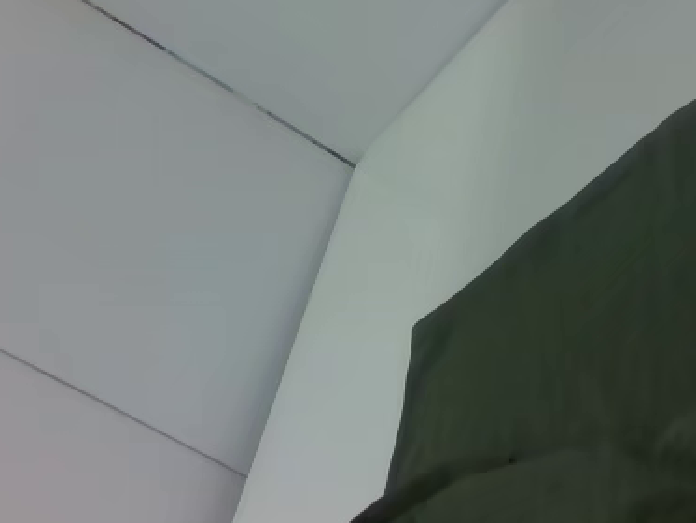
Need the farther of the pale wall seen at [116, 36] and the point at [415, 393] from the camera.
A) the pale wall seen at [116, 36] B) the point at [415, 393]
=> A)
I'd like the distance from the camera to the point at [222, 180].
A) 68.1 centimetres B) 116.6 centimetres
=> B)
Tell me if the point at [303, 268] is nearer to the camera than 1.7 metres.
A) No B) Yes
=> B)
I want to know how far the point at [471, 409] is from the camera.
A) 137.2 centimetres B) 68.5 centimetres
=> B)
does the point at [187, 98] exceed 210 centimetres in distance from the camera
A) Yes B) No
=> B)
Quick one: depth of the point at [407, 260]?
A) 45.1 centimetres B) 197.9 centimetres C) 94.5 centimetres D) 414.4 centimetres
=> C)
